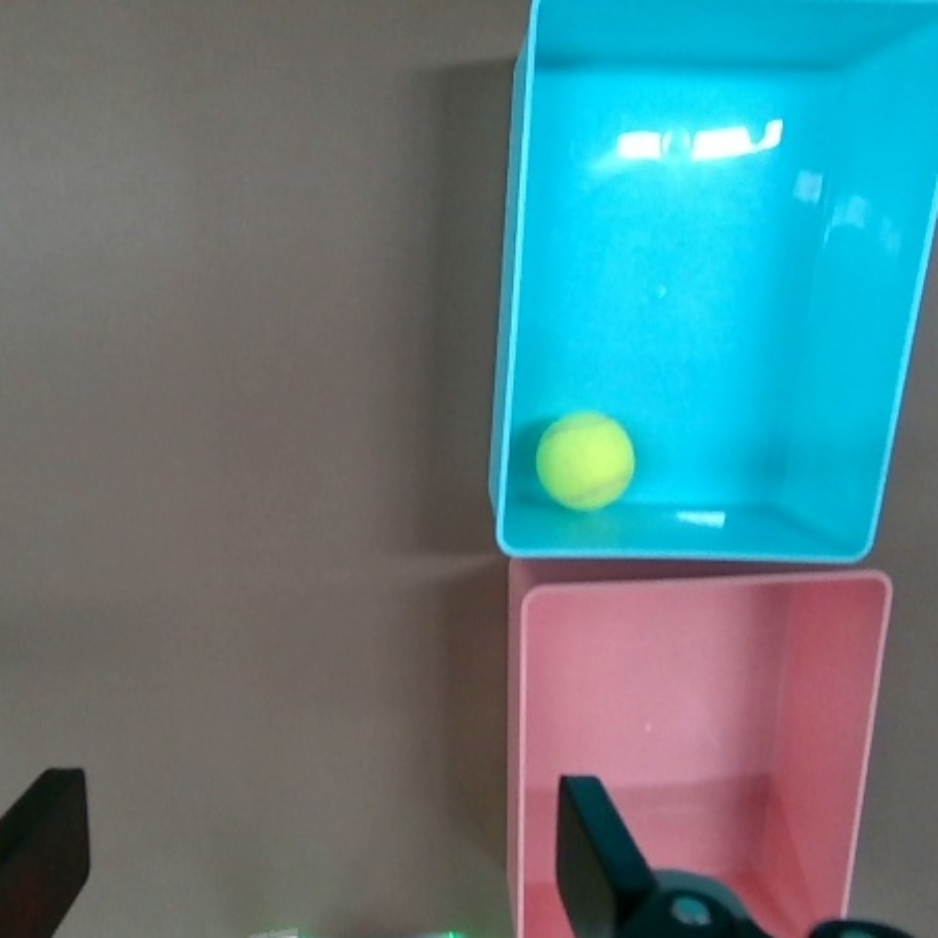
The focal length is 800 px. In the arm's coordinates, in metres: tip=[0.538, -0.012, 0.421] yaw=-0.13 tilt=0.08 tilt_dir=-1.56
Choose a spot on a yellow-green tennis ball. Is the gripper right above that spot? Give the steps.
Yellow-green tennis ball: at (587, 450)
Spot straight below the gripper: (353, 475)
Offset right in the picture ≈ 0.143 m
Offset up in the picture ≈ 0.022 m
Picture right, in the arm's axes = (cos(yaw), sin(yaw)) = (cos(-0.13), sin(-0.13)) = (0.992, -0.130)
Picture up, in the arm's axes = (-sin(yaw), cos(yaw)) = (0.130, 0.992)
Move = offset right × picture right + offset up × picture up = 0.143 × (0.992, -0.130) + 0.022 × (0.130, 0.992) = (0.145, 0.003) m
Goal = tip + move = (0.538, -0.012) + (0.145, 0.003) = (0.683, -0.009) m
Distance to move = √(0.145² + 0.003²) = 0.145 m
Lined up (within 0.02 m)? 0.145 ≥ 0.02, so no
